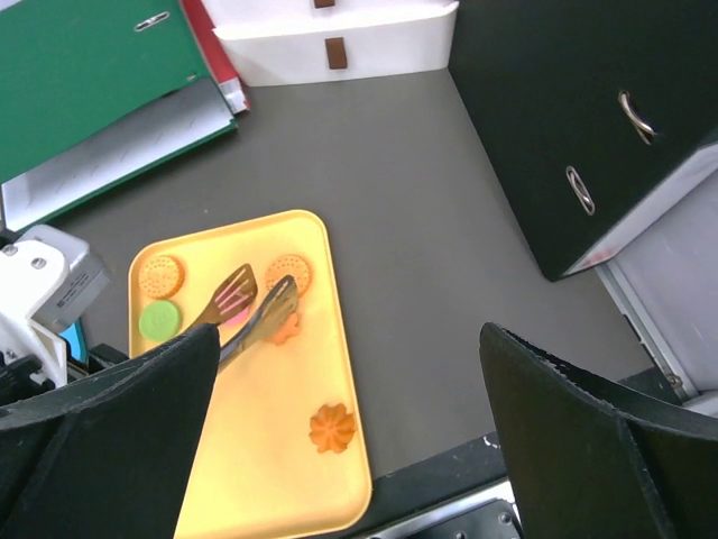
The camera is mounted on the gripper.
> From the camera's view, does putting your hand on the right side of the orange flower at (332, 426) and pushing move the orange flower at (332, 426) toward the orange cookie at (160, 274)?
yes
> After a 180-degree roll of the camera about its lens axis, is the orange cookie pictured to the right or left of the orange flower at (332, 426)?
right
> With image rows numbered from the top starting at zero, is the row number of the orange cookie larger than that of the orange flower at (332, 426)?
no
